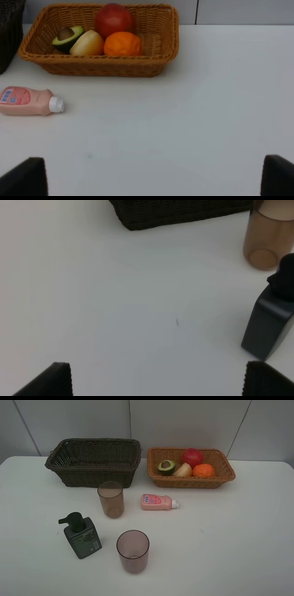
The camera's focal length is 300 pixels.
the pump bottle at <275, 318> fingertip range: 19.5 centimeters
